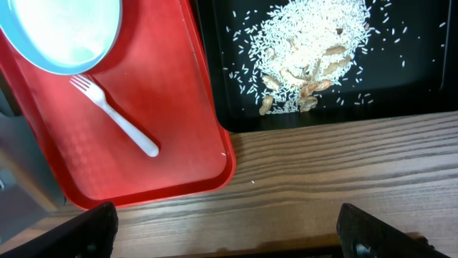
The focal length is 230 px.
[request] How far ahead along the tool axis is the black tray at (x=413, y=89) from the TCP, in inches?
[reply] Around 7.4 inches
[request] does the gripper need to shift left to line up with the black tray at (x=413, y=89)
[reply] Nope
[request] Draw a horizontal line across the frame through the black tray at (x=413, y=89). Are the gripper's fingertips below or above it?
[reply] Below
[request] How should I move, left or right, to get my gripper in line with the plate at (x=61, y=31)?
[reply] Left
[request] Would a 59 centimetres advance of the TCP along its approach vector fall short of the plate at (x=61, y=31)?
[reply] Nope
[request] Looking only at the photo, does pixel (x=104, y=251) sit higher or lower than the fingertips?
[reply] Lower
